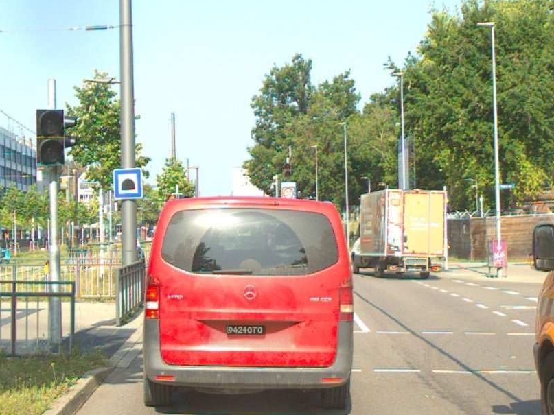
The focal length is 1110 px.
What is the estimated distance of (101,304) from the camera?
2400 centimetres

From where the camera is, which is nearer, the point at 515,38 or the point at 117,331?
the point at 117,331

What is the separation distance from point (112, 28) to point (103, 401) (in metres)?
14.9

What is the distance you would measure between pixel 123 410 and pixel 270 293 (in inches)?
71.4

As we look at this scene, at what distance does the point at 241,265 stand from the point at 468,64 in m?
66.4

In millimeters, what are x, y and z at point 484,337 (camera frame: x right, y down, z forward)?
(3213, 1919, 17236)

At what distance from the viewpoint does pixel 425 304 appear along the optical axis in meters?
24.1

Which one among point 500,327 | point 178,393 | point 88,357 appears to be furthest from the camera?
point 500,327

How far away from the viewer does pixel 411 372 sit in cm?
1292

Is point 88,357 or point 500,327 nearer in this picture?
point 88,357

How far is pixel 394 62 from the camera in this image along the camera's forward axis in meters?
76.5

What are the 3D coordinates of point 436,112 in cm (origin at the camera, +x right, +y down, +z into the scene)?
(1030, -580, 7188)

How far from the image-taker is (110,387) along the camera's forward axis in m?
11.2

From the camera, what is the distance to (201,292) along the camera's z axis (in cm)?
900

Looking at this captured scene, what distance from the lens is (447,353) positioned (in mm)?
14925

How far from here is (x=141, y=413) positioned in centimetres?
960

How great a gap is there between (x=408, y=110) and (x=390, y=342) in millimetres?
60355

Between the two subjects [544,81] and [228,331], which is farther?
[544,81]

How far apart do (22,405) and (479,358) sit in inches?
273

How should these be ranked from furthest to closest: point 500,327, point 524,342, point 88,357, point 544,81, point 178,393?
point 544,81, point 500,327, point 524,342, point 88,357, point 178,393

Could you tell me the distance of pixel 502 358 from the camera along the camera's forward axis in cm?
1433

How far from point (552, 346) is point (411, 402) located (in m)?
2.09

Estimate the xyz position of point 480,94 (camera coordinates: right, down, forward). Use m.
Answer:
(12.94, -6.88, 71.04)
